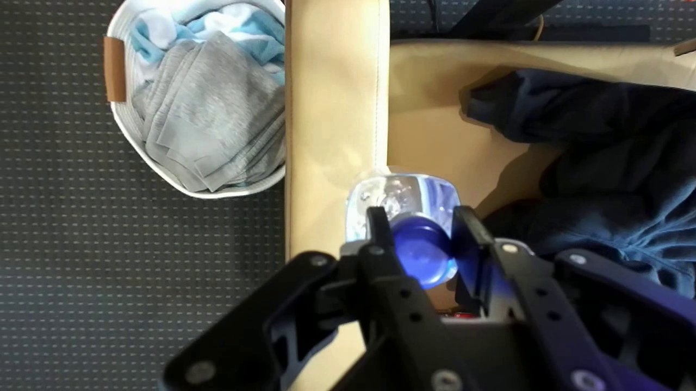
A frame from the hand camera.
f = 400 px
- Compare the depth of the seat at <440, 142> and the couch armrest at <335, 108>. Which is farther? Answer in a sentence.
- In terms of distance to the camera, between the seat at <440, 142> and the couch armrest at <335, 108> the larger belongs to the seat.
- Find the distance between pixel <35, 127> and the camera. No need to be exact. Answer in a sentence.
- Relative to the camera, pixel <35, 127> sits at a depth of 106 centimetres.
- If you measured from the camera, how much farther would pixel <256, 44> be than pixel <271, 364>? No need to be exact. Answer in a sentence.
- Along the depth axis, pixel <256, 44> lies beyond pixel <271, 364> by 70 centimetres.
- Camera distance of pixel <292, 253>? No need to be exact. Answer in a sentence.
- The camera is separated from pixel <292, 253> by 42 centimetres.
